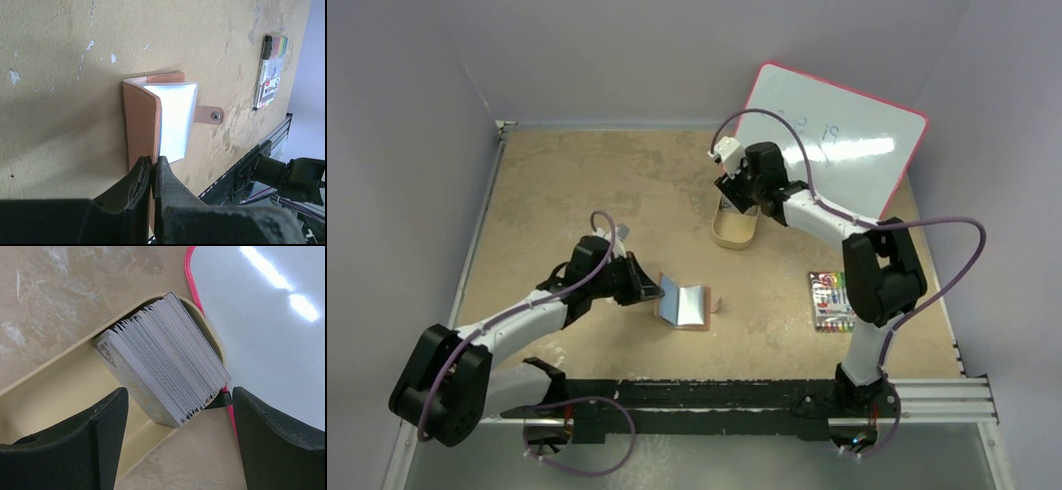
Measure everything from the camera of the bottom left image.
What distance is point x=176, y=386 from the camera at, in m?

Estimated at 0.187 metres.

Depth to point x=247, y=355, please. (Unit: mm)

About 222 millimetres.

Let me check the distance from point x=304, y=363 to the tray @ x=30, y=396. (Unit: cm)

About 22.8 centimetres apart.

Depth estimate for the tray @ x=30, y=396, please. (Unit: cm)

21.0 centimetres from the camera.

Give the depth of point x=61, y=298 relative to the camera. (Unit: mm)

It's about 214 millimetres away.

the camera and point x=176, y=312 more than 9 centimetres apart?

yes

